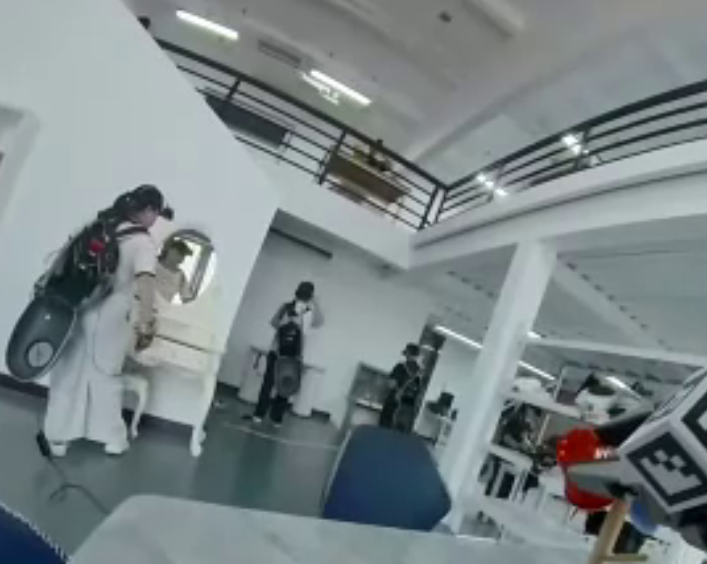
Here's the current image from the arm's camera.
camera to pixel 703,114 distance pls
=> 2.38 m
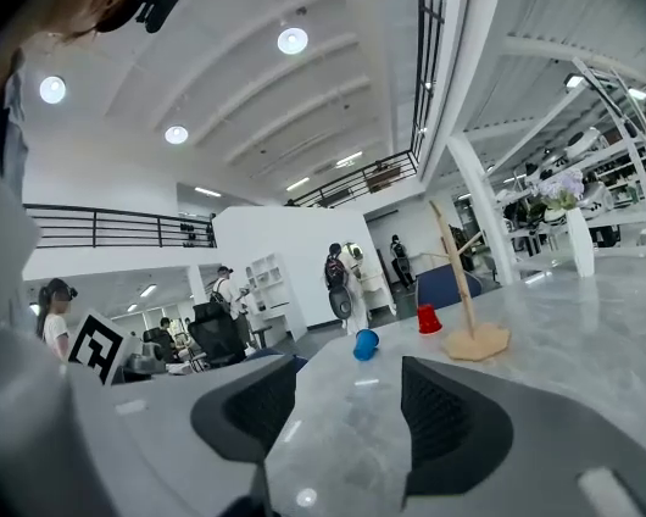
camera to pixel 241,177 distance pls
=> 7.16 m
